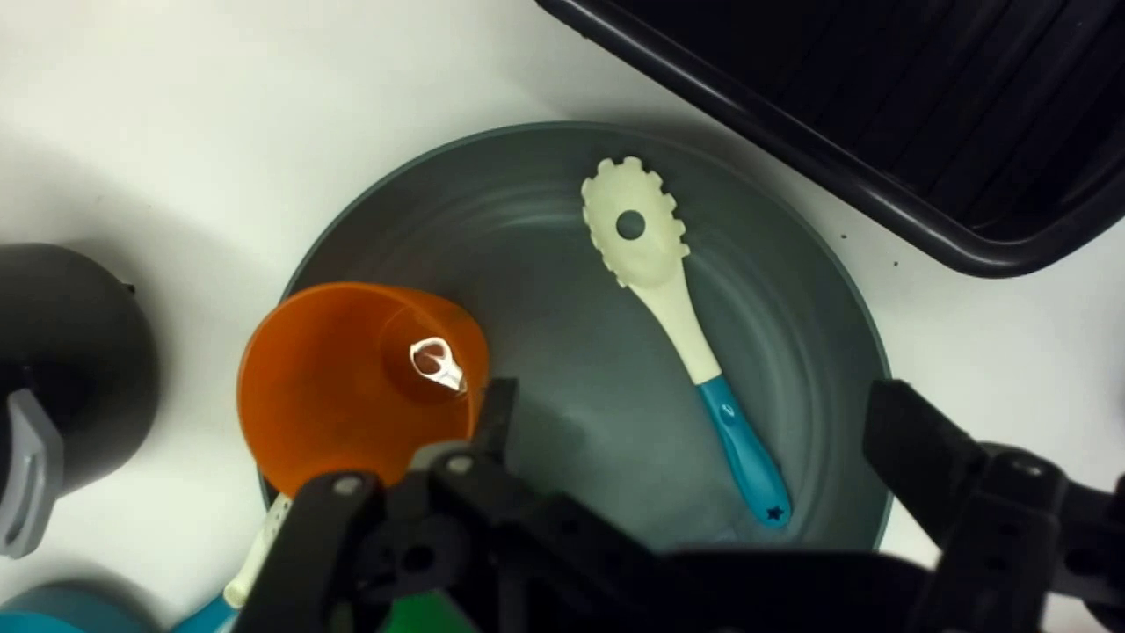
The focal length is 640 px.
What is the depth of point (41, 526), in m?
0.225
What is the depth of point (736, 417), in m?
0.261
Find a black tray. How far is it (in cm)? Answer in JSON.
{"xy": [790, 149], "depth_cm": 23.2}
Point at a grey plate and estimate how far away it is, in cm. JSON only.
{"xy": [571, 369], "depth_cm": 27.7}
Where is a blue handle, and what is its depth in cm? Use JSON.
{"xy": [743, 448], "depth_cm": 26.2}
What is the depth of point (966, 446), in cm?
12.6
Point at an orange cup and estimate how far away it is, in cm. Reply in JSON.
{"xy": [342, 396], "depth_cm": 24.8}
